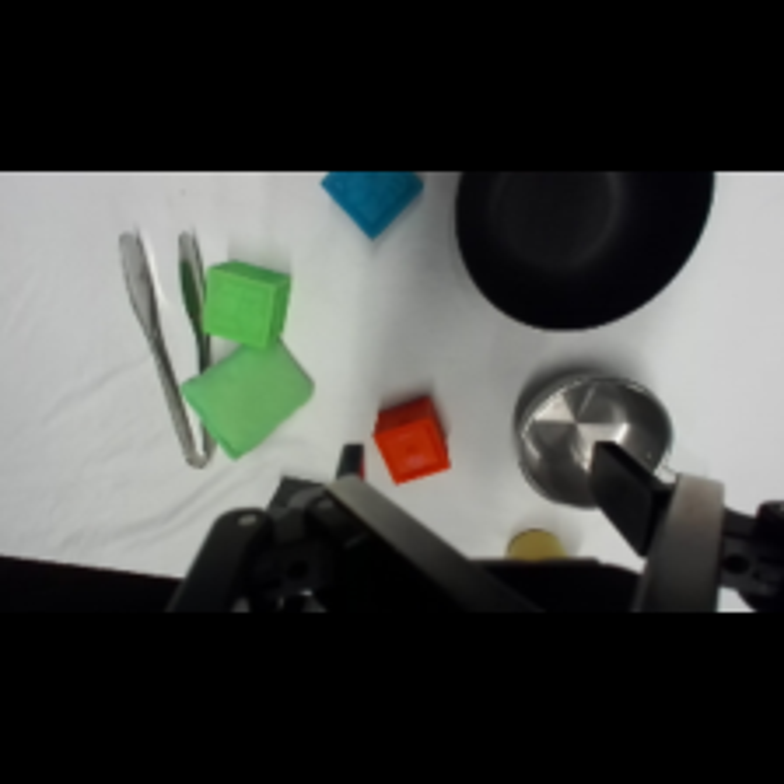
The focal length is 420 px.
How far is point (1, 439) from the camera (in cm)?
47.2
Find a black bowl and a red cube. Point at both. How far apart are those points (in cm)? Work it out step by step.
Black bowl: at (582, 243), depth ~ 36.4 cm
Red cube: at (411, 439), depth ~ 39.1 cm
Difference across the image ~ 22.6 cm
Depth difference = 39.1 - 36.4 = 2.7 cm
Straight-line distance = sqrt(difference across the image**2 + depth difference**2) = sqrt(22.6**2 + 2.7**2) = 22.8 cm
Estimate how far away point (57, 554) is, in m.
0.53
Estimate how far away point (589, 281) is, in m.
0.36
